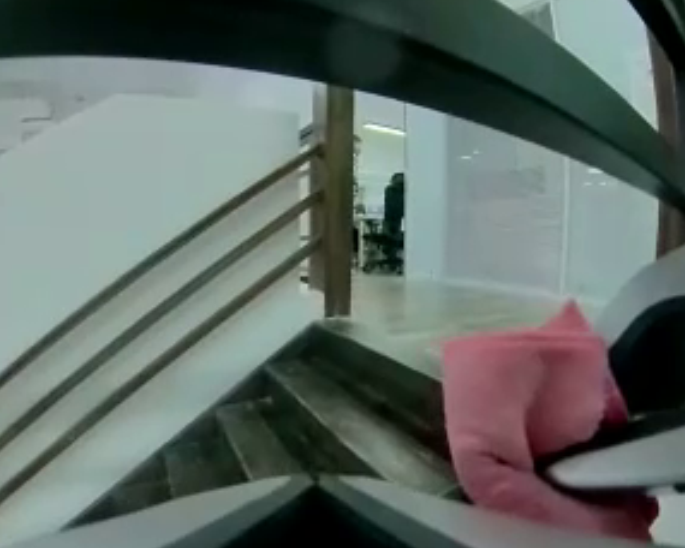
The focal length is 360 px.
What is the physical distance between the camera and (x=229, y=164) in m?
1.329

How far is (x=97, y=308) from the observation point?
1.102 metres

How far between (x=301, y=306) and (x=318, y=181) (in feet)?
1.733

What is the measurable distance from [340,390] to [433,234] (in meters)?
2.224

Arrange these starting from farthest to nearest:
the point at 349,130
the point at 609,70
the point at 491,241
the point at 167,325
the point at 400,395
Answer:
the point at 491,241, the point at 609,70, the point at 349,130, the point at 167,325, the point at 400,395

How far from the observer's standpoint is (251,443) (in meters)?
1.048

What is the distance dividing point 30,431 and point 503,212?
312.5cm

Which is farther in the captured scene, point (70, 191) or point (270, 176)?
point (270, 176)

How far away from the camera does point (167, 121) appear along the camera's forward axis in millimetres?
1212

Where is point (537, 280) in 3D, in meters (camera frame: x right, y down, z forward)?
(1.406, 0.027, 2.487)

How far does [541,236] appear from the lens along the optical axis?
96.68 inches

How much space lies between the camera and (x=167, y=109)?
1211 millimetres

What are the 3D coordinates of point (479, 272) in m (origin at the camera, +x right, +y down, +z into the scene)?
(1.119, -0.019, 2.902)

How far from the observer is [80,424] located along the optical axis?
106.6 cm

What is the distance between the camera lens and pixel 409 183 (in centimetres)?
296.5

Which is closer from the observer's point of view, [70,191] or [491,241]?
[70,191]

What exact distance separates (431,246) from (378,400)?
2214 millimetres

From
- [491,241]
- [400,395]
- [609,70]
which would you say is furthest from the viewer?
[491,241]

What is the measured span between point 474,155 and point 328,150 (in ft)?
6.256

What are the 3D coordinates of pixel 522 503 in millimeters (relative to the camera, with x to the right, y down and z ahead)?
(63, 76, 103)

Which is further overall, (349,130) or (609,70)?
(609,70)

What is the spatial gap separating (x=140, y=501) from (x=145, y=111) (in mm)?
1414

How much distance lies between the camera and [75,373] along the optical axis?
3.489 feet
